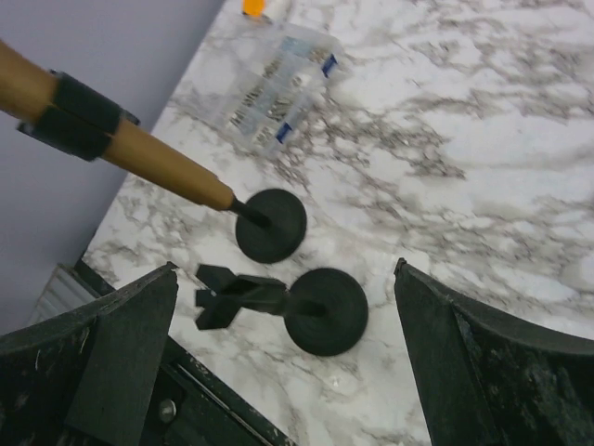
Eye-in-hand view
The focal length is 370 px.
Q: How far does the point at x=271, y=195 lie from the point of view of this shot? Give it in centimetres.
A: That's 52.3 cm.
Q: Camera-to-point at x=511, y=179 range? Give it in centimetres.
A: The camera is 41.7 cm from the point at x=511, y=179.
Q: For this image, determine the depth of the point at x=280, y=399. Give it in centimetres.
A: 45.6 cm from the camera.
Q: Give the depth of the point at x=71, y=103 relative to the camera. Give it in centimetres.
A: Close to 21.9 cm.
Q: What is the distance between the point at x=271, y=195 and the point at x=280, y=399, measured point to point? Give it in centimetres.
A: It comes to 27.0 cm.
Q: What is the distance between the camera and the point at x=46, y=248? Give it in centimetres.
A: It's about 66.4 cm away.
